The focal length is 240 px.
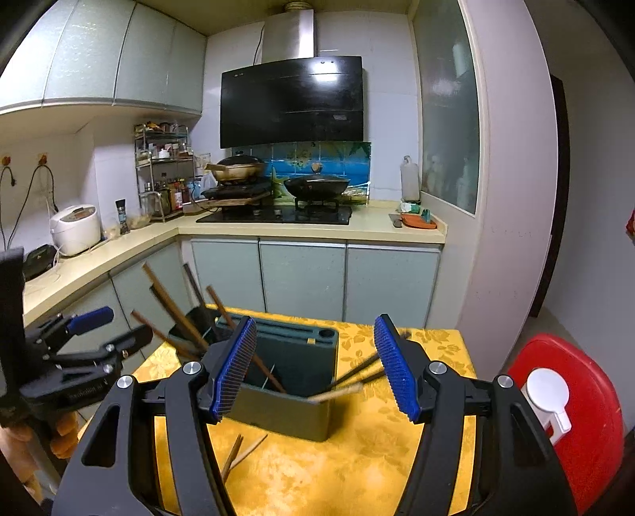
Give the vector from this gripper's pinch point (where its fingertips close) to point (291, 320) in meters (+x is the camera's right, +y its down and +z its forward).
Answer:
(-0.058, 0.106, 0.439)

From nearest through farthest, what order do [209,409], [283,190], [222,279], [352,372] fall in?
1. [209,409]
2. [352,372]
3. [222,279]
4. [283,190]

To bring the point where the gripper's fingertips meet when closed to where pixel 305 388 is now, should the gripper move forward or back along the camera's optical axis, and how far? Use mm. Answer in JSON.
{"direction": "forward", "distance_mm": 160}

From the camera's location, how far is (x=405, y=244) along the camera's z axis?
2.978 ft

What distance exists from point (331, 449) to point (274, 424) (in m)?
0.088

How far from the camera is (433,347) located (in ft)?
1.488

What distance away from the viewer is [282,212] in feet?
3.949

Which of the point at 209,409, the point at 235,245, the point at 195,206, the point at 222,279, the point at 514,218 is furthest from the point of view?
the point at 195,206

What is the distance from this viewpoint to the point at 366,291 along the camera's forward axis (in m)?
1.007

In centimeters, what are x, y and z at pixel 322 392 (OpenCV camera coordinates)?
(0.8, 15.8, 26.1)

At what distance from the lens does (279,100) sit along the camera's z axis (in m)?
1.143

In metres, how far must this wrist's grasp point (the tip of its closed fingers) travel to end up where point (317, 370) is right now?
0.174

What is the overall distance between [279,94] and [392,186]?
0.851 meters

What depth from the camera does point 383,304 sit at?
3.335ft

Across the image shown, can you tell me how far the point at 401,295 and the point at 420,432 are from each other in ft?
2.460

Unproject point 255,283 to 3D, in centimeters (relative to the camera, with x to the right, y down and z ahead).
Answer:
(-27.2, 10.7, 109.1)

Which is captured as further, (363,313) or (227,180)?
(227,180)

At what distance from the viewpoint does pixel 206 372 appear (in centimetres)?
7.6

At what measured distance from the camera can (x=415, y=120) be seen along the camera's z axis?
1.174 meters

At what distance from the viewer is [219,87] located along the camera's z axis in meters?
1.261

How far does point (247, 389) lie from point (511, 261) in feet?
2.547

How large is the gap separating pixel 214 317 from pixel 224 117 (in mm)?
1362

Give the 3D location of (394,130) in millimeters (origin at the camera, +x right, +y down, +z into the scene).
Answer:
(461, -753, 1225)

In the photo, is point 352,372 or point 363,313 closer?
point 352,372

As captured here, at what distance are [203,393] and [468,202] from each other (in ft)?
2.698

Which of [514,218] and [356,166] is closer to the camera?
[514,218]

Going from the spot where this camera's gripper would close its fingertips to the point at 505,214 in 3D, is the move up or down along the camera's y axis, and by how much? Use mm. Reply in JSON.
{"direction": "up", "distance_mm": 167}
